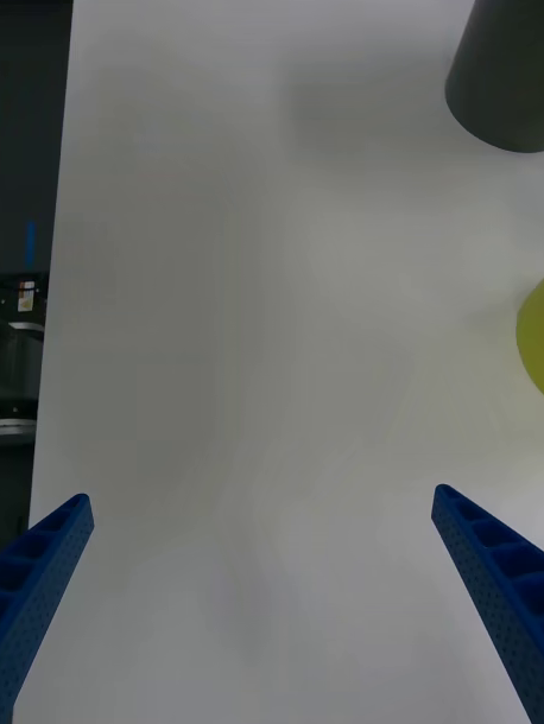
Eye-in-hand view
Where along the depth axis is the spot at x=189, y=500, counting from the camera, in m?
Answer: 0.34 m
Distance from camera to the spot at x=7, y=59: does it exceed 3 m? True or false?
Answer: false
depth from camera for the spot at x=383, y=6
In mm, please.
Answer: 574 mm
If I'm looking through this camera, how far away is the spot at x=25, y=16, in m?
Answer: 1.55 m
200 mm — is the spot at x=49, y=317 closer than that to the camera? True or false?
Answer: false
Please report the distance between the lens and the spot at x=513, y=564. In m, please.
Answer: 0.13 m
